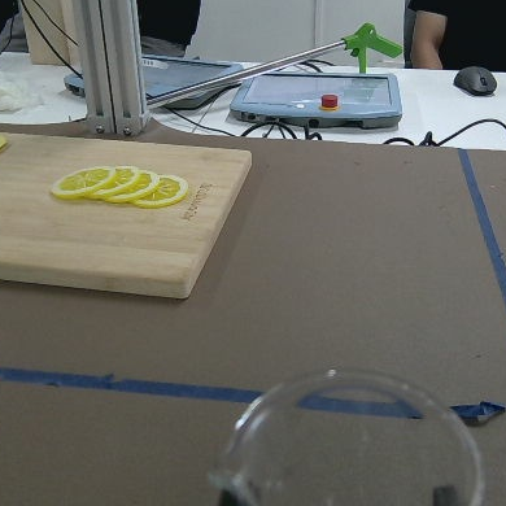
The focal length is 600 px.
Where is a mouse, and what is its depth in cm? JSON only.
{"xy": [475, 81], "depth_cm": 119.8}
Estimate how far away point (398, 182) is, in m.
0.615
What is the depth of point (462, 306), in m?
0.439
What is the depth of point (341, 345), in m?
0.400
